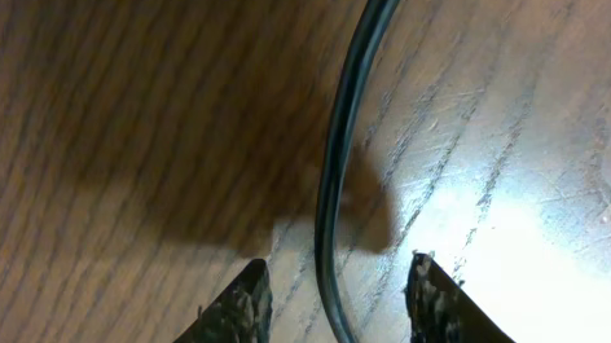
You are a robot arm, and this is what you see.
The distance of the surface at (136, 325) from the surface at (506, 8) is about 12 cm.
The Euclidean distance from the surface at (405, 91) to the surface at (79, 84) measures 7 cm.
Of the surface at (79, 84) and the surface at (136, 325), the camera is farther from the surface at (136, 325).
The estimated depth of the surface at (284, 193) from the camera is 10 cm.
The depth of the surface at (506, 8) is 9 cm.
